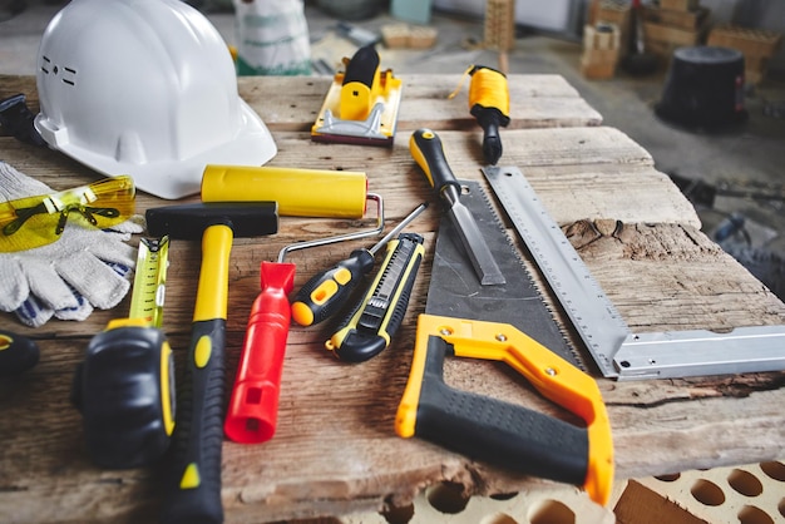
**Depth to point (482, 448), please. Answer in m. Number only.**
0.715

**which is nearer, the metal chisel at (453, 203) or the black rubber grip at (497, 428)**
black rubber grip

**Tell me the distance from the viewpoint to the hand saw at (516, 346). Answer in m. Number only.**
0.784

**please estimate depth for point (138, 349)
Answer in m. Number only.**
0.676

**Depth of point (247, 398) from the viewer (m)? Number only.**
0.723

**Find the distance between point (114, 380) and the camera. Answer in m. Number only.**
0.670

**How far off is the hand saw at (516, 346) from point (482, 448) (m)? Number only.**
0.105

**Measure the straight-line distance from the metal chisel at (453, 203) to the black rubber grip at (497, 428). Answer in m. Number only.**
0.305

